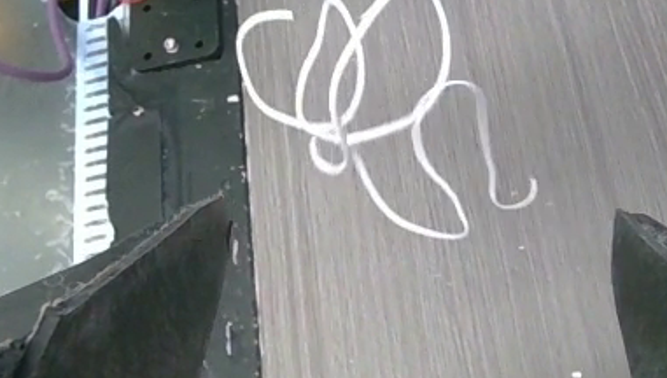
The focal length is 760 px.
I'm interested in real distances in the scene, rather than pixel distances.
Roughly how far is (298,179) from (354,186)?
0.130 ft

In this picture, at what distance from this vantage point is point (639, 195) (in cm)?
44.4

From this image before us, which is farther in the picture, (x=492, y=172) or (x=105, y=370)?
(x=492, y=172)

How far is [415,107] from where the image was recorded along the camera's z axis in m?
0.503

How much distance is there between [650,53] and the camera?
463 millimetres

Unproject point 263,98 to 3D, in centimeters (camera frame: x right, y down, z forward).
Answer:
(-4.7, -6.4, 53.9)

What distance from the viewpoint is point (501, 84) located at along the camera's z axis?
48.9cm

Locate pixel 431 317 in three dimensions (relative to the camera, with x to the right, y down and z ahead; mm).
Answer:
(61, 78, 464)

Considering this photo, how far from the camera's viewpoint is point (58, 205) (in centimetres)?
56.3

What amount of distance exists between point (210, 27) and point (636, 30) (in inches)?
11.77

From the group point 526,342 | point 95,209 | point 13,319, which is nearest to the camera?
point 13,319

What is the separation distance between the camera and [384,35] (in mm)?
524

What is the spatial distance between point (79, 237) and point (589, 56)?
14.48 inches

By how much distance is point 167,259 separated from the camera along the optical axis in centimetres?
12.2

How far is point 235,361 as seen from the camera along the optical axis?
496mm

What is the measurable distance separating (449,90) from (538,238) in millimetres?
117

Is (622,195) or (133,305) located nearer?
(133,305)

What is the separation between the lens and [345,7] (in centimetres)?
53.7

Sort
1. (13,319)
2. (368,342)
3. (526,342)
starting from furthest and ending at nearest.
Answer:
(368,342) → (526,342) → (13,319)

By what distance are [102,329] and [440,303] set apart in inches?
15.00

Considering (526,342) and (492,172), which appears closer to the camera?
(526,342)

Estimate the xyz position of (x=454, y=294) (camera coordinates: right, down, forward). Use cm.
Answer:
(7.5, 6.5, 46.4)

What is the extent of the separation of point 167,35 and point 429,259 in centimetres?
25.7
